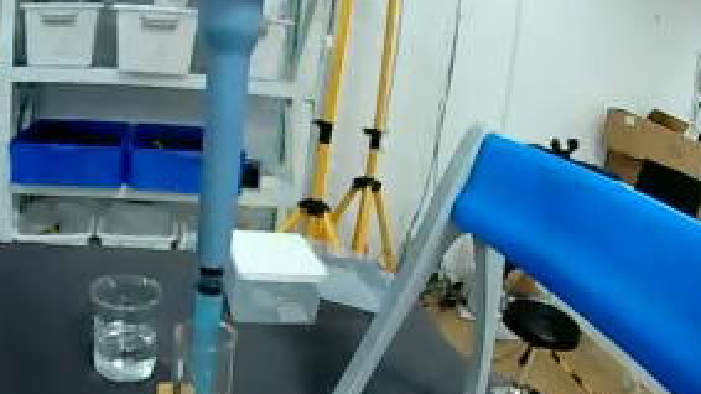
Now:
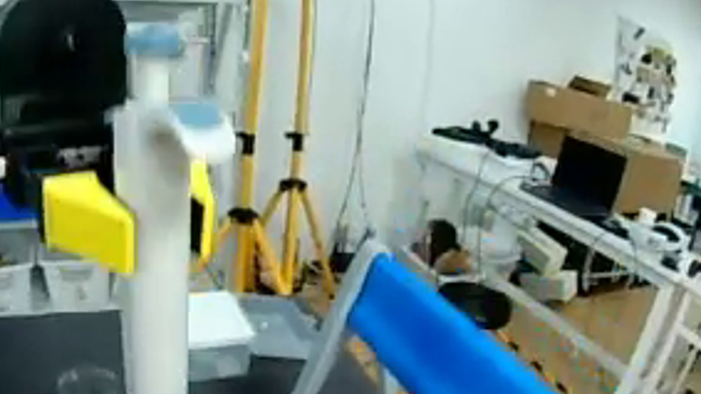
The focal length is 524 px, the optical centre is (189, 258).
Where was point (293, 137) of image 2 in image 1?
[371, 134]
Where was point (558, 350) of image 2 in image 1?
[620, 385]
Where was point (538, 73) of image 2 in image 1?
[618, 101]
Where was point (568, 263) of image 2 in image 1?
hidden
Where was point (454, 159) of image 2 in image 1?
hidden
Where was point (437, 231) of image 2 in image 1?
hidden
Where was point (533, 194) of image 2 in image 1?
hidden
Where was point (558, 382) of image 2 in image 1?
out of view
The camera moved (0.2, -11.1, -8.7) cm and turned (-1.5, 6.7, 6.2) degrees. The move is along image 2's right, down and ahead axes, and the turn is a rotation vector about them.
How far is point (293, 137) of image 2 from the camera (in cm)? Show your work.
In image 1: (371, 134)
Lens distortion: too large to triangulate
Depth ≈ 207.9 cm
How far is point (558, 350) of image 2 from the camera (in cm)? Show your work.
In image 1: (620, 385)
Lens distortion: too large to triangulate
Depth ≈ 206.0 cm
